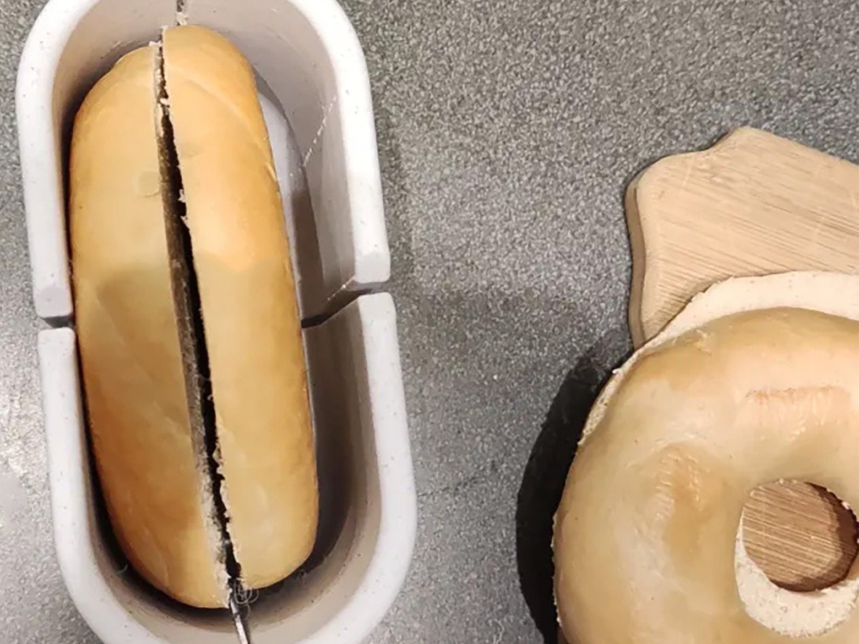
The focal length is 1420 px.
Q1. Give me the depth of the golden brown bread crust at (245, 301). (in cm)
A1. 26.1cm

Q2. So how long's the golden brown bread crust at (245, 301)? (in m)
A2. 0.104m

